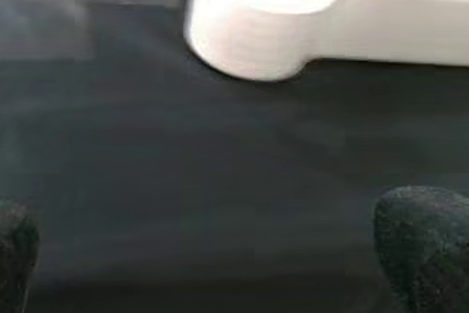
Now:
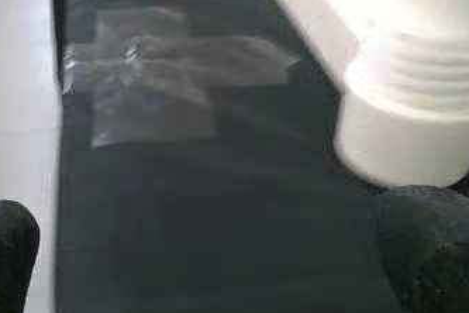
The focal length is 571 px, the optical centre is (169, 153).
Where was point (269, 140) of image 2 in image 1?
[148, 67]
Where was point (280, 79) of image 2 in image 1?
[167, 0]
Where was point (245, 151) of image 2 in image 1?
[120, 77]
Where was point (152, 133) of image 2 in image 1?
[19, 48]
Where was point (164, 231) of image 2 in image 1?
[18, 162]
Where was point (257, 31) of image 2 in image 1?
out of view
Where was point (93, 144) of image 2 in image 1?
out of view
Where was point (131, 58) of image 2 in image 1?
out of view
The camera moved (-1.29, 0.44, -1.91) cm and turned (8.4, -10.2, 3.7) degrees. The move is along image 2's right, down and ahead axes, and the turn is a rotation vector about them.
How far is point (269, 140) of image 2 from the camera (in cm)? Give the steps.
In image 1: (148, 67)
Lens distortion: small
Without the rotation = (148, 67) rotated by (-8.4, 10.2, -3.7) degrees = (247, 149)
Disparity in x = 247 - 269 = -22 px
Pixels from centre = 247 - 169 = 78 px
Depth = (focal length * move right - pixels from centre * move ahead) / disparity = (571 * (-1.29) - 78 * (-1.91)) / (-22) = (-736.59 - (-148.98)) / (-22) = -587.61 / (-22) = 26.7 cm
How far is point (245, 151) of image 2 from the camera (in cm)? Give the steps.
In image 1: (120, 77)
Lens distortion: small
Without the rotation = (120, 77) rotated by (-8.4, 10.2, -3.7) degrees = (220, 161)
Disparity in x = 220 - 245 = -25 px
Pixels from centre = 220 - 169 = 51 px
Depth = (focal length * move right - pixels from centre * move ahead) / disparity = (571 * (-1.29) - 51 * (-1.91)) / (-25) = (-736.59 - (-97.41)) / (-25) = -639.18 / (-25) = 25.6 cm
